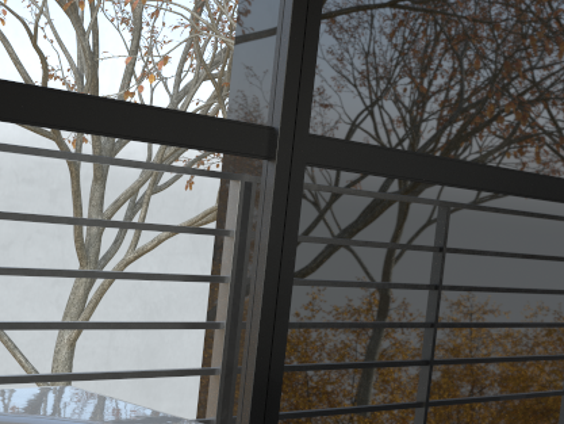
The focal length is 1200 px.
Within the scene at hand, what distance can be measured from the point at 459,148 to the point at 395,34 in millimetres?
371

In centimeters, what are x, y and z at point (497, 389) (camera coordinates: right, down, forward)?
(52, 43, 290)

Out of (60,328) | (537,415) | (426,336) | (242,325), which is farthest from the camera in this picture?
(242,325)

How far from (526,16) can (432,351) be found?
0.85 m

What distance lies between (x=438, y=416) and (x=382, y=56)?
37.5 inches

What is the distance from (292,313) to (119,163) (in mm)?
3633

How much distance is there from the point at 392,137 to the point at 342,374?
644 mm

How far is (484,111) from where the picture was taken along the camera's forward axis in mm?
2980

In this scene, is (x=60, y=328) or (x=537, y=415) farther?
(x=60, y=328)

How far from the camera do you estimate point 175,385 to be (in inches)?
199

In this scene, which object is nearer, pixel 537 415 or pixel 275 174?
pixel 537 415

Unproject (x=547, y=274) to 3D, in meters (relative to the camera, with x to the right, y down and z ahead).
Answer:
(0.62, 0.15, 2.83)

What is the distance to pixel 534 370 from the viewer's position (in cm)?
284

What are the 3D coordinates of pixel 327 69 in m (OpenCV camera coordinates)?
(0.12, -0.39, 3.33)

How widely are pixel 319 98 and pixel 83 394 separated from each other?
150 centimetres

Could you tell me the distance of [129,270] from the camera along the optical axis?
494cm

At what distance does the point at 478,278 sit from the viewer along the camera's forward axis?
2.96 metres

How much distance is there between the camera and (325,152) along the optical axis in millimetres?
3310

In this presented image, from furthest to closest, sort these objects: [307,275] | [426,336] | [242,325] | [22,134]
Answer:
[242,325], [22,134], [307,275], [426,336]

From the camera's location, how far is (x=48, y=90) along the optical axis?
2778 millimetres

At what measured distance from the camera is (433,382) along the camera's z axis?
302cm

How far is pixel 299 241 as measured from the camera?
335 cm

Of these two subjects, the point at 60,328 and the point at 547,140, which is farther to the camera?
the point at 60,328
